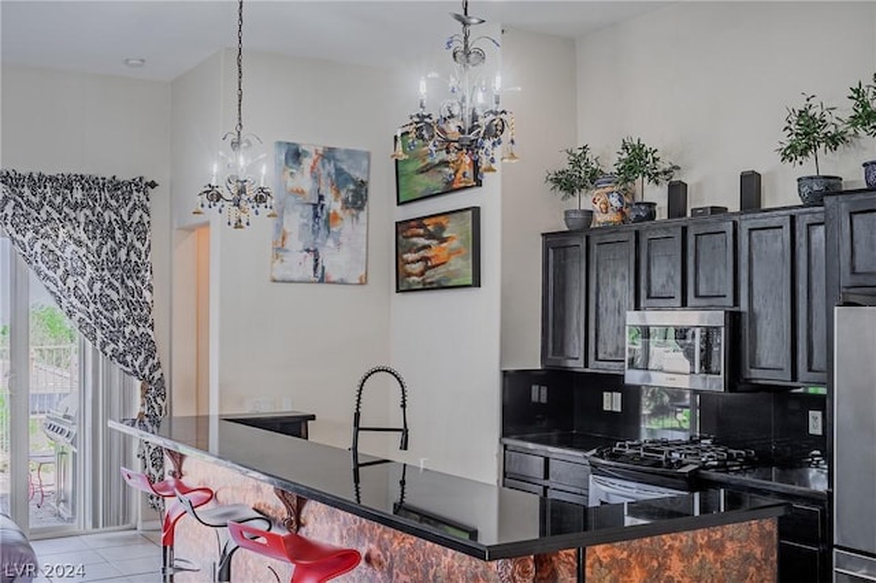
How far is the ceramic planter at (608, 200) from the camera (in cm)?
554.7
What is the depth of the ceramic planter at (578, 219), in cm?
571.9
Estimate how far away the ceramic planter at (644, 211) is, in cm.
537.1
